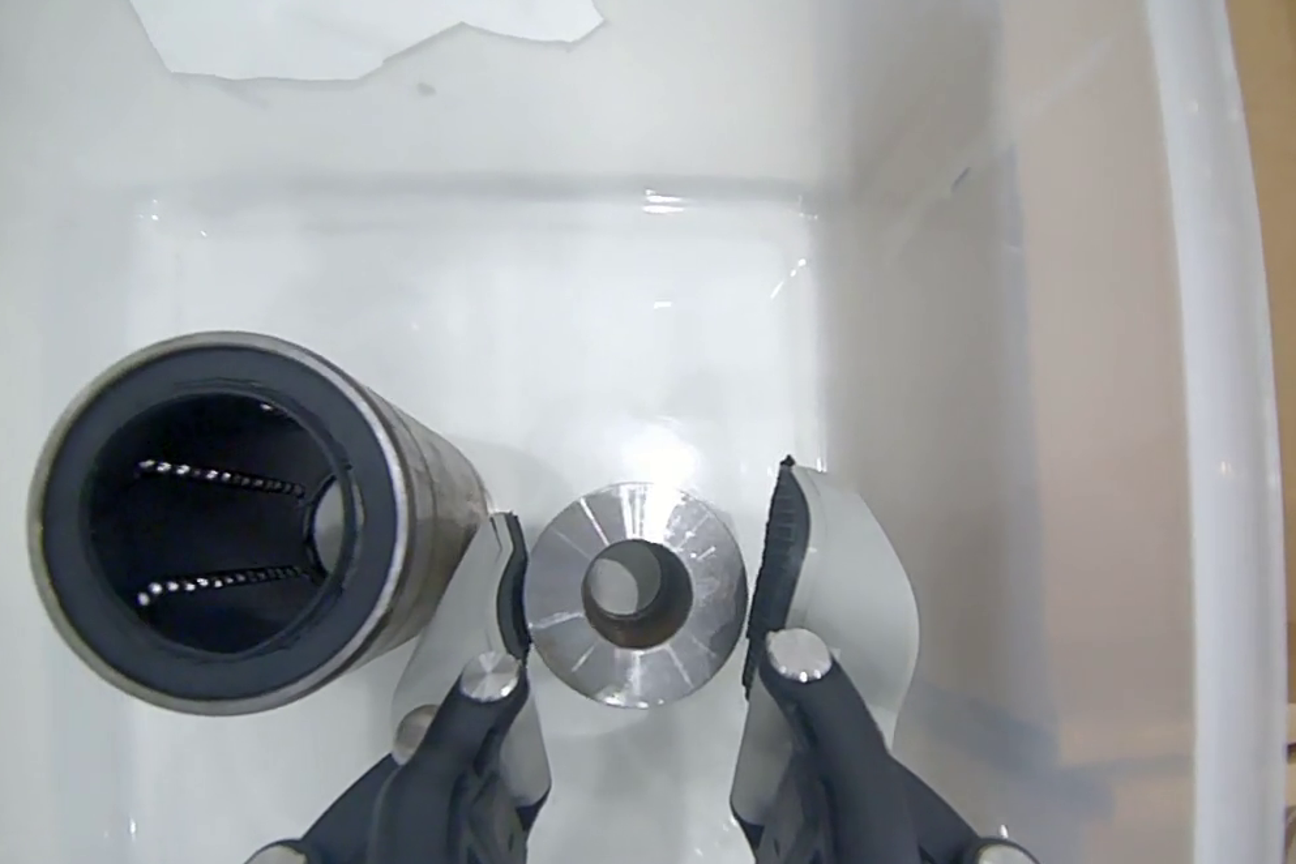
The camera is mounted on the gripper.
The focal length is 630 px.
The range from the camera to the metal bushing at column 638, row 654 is 4 inches.
